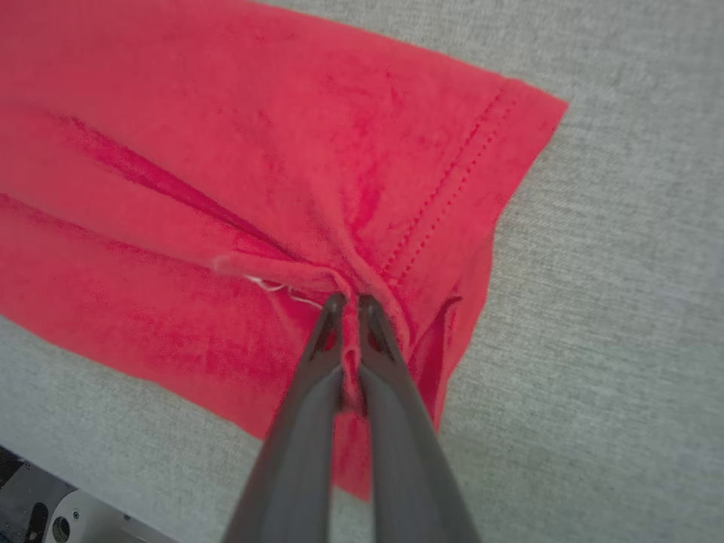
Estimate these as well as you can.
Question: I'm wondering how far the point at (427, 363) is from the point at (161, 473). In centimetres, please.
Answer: Measured in 3D, the distance from the point at (161, 473) to the point at (427, 363) is 11.4 centimeters.

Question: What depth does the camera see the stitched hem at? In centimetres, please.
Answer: The camera sees the stitched hem at a depth of 10.9 centimeters.

